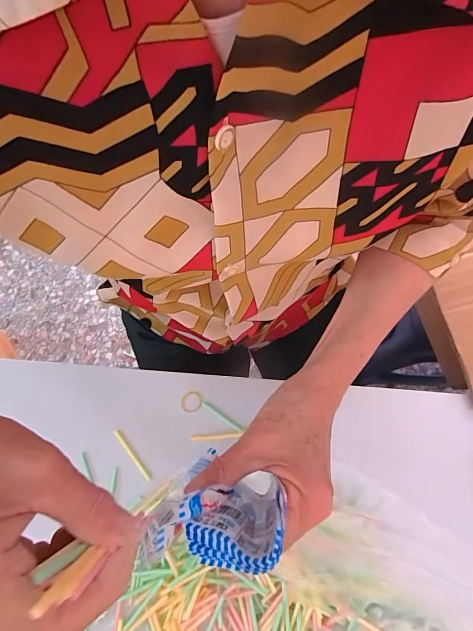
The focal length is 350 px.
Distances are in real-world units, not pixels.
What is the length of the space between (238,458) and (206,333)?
153 millimetres

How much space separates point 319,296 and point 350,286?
0.507 ft

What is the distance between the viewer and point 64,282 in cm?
110.2

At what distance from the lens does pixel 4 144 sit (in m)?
0.18

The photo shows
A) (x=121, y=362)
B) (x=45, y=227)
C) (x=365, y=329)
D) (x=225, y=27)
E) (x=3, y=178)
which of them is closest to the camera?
(x=225, y=27)

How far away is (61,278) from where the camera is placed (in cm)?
110.6

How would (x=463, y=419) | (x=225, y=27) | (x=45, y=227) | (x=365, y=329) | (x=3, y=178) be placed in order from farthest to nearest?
(x=463, y=419) > (x=365, y=329) > (x=45, y=227) > (x=3, y=178) > (x=225, y=27)

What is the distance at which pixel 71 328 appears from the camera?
106.1 centimetres

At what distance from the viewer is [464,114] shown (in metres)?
0.17

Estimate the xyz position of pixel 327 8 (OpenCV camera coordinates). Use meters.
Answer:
(0.037, -0.126, 0.142)

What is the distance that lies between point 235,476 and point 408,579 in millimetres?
153

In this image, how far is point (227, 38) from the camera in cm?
15.7

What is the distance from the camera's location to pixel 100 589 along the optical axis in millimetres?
142

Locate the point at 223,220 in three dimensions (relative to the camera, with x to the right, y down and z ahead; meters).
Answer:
(-0.009, -0.061, 0.221)

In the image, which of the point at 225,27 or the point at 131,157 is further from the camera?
the point at 131,157

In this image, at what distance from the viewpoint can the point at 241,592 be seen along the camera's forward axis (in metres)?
0.32

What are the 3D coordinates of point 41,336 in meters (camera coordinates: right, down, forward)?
(-0.596, 0.065, 1.056)

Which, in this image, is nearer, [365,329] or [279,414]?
[279,414]

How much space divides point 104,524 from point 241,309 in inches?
7.03

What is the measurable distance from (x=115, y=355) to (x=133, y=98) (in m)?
0.95

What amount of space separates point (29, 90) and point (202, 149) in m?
0.09

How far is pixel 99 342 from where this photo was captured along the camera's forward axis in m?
1.05

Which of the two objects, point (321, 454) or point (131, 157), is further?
point (321, 454)
